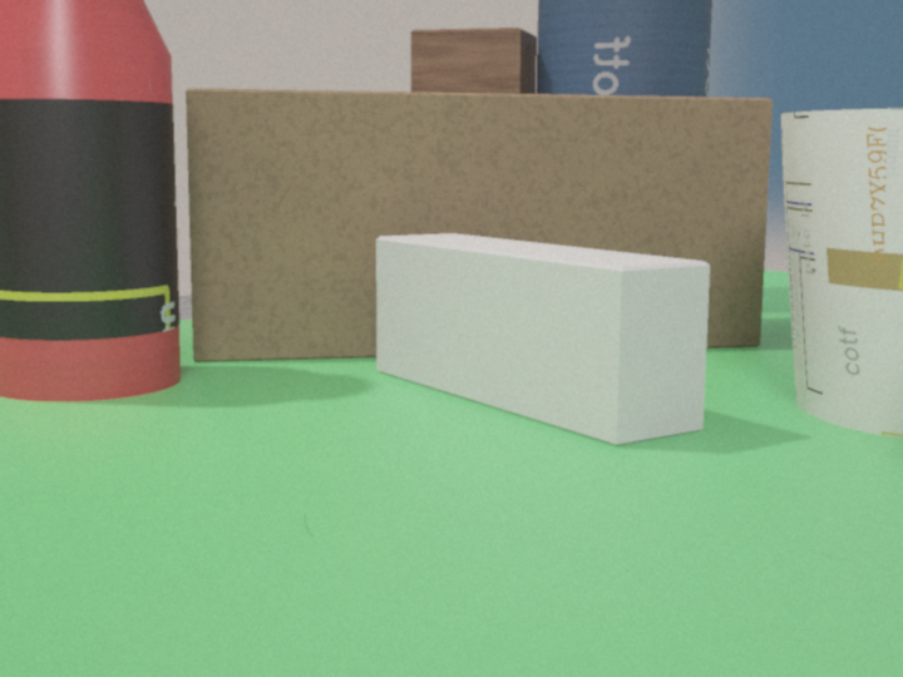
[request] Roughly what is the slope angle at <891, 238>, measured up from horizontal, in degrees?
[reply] 84
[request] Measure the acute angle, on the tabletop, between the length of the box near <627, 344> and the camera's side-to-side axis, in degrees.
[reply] 56
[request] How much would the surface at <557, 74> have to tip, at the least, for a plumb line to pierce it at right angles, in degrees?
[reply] 90
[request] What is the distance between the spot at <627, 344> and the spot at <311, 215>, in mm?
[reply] 127
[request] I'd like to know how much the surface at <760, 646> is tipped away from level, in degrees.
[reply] 0
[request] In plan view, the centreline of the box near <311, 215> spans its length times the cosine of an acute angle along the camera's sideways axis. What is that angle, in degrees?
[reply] 11
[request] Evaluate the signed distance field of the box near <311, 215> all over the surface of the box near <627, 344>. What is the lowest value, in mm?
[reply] 13
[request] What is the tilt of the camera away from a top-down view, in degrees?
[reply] 81
